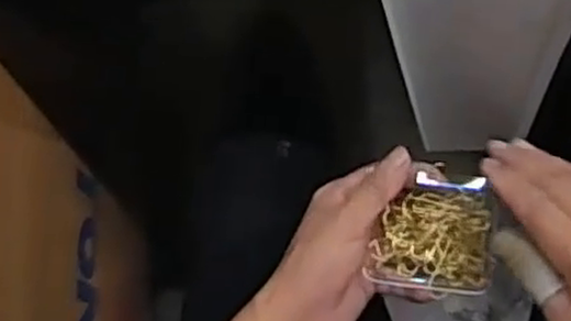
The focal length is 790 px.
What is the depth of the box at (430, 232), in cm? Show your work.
Opposite edges: (373, 232), (492, 232)
True size ≈ 7.3 cm
Apparent size = 492 - 373 = 119 px
Depth = focal length * true size / apparent size = 790 * 7.3 / 119 = 48.5 cm
